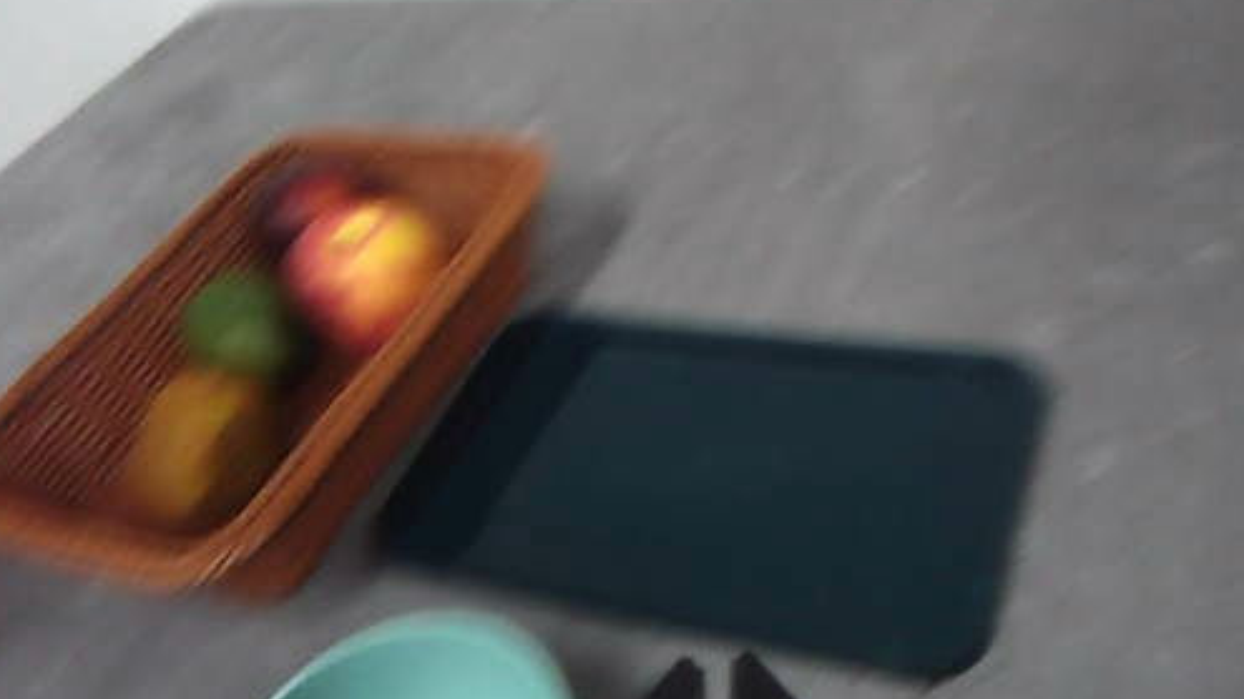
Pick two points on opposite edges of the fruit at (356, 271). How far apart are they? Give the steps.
Real size: about 7.3 cm
Endpoints: (314, 325), (410, 205)
Size in the image = sqrt((410 - 314)^2 + (325 - 205)^2) = 154 px
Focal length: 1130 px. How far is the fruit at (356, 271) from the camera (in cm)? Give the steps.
Depth = focal length * real size / size in the image = 1130 * 7.3 / 154 = 53.6 cm
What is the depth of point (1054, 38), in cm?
64.9
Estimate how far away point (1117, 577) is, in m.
0.407
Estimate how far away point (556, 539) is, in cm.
47.3
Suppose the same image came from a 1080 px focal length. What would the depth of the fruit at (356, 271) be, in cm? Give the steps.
Depth = focal length * real size / size in the image = 1080 * 7.3 / 154 = 51.2 cm
